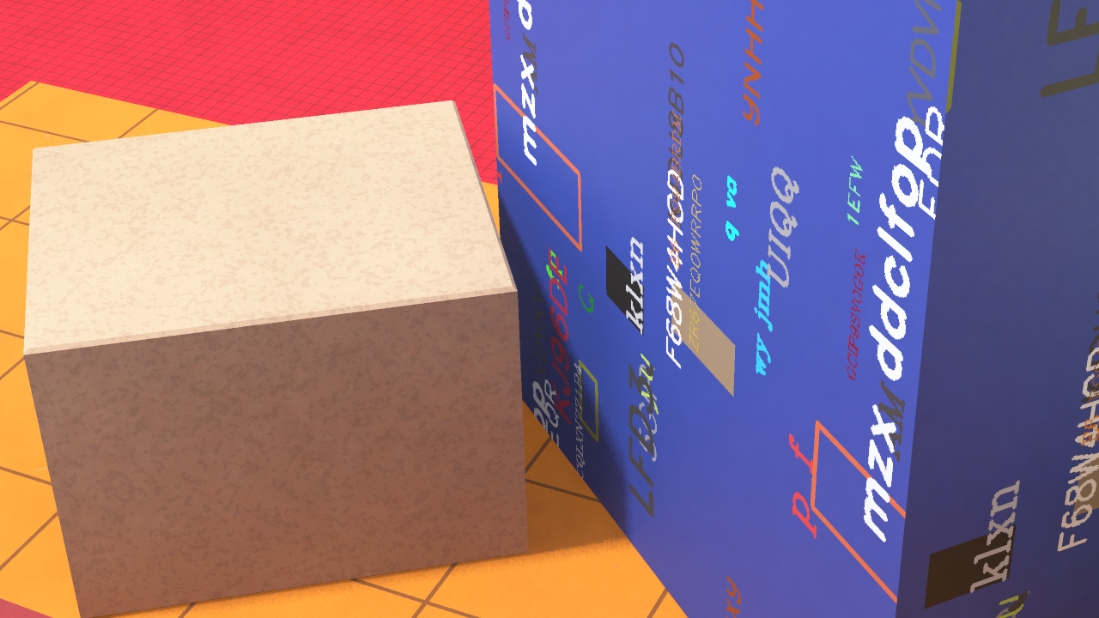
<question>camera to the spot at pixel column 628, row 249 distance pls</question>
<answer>~14.8in</answer>
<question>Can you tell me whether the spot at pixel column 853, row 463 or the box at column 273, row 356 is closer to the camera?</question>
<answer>the spot at pixel column 853, row 463</answer>
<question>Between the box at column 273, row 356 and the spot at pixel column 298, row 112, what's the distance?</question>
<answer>~73.1in</answer>
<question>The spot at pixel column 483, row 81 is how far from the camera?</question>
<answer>~88.6in</answer>
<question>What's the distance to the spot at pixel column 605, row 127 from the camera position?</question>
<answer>~14.6in</answer>
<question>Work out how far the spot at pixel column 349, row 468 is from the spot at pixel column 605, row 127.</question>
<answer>~3.4in</answer>
